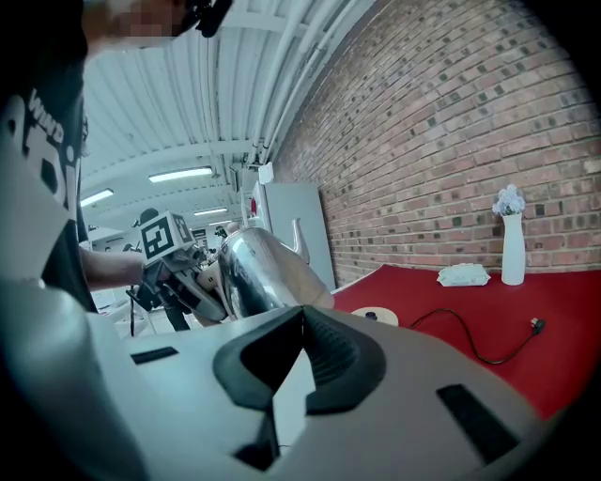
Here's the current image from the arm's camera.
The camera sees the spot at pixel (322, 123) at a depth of 1087 millimetres.
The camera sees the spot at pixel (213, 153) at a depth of 2040 millimetres.
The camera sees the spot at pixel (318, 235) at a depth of 1259 millimetres.
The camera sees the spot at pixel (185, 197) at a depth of 3367 millimetres.
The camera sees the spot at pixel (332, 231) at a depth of 1297 millimetres.
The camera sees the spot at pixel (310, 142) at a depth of 1334 millimetres.
